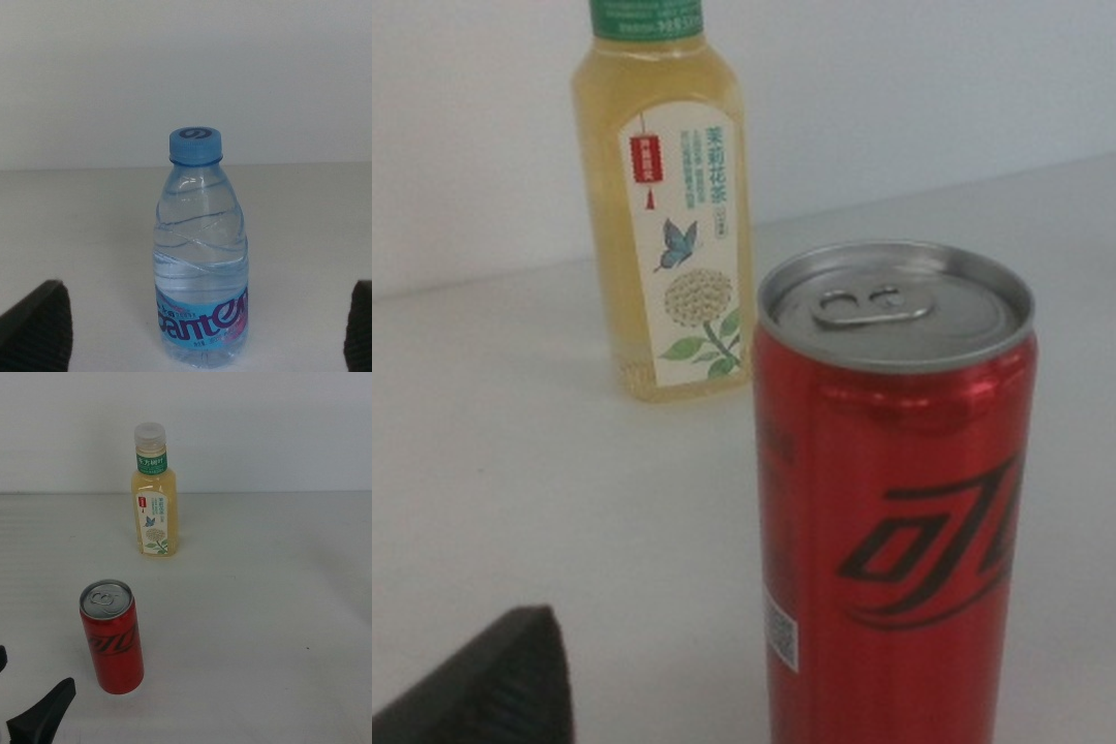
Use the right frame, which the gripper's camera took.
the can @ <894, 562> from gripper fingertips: 7.8 cm
